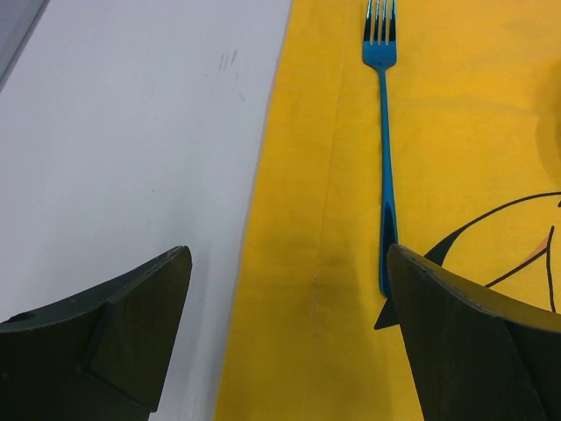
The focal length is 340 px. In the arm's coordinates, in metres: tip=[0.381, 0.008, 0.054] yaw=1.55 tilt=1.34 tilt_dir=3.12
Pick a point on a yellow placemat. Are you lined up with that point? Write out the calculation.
Yellow placemat: pixel (474, 82)
Going straight down, the gripper lands at: (289, 277)
Error right in the image ~ 0.124 m
Error up in the image ~ 0.128 m
Image right, in the arm's axes = (cos(yaw), sin(yaw)) = (cos(1.55), sin(1.55)) = (0.021, 1.000)
Image up, in the arm's axes = (-sin(yaw), cos(yaw)) = (-1.000, 0.021)
Move = error right * image right + error up * image up = 0.124 * (0.021, 1.000) + 0.128 * (-1.000, 0.021) = (-0.125, 0.127) m
Target = tip + move = (0.381, 0.008) + (-0.125, 0.127) = (0.256, 0.135) m
Length of the move = sqrt((-0.125)**2 + 0.127**2) = 0.178 m
Lined up (within 0.02 m)? 0.178 >= 0.02, so no
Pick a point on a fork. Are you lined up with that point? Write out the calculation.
Fork: pixel (379, 46)
Going straight down, the gripper lands at: (289, 277)
Error right in the image ~ 0.064 m
Error up in the image ~ 0.161 m
Image right, in the arm's axes = (cos(yaw), sin(yaw)) = (cos(1.55), sin(1.55)) = (0.021, 1.000)
Image up, in the arm's axes = (-sin(yaw), cos(yaw)) = (-1.000, 0.021)
Move = error right * image right + error up * image up = 0.064 * (0.021, 1.000) + 0.161 * (-1.000, 0.021) = (-0.160, 0.067) m
Target = tip + move = (0.381, 0.008) + (-0.160, 0.067) = (0.221, 0.075) m
Length of the move = sqrt((-0.160)**2 + 0.067**2) = 0.173 m
Lined up (within 0.02 m)? 0.173 >= 0.02, so no
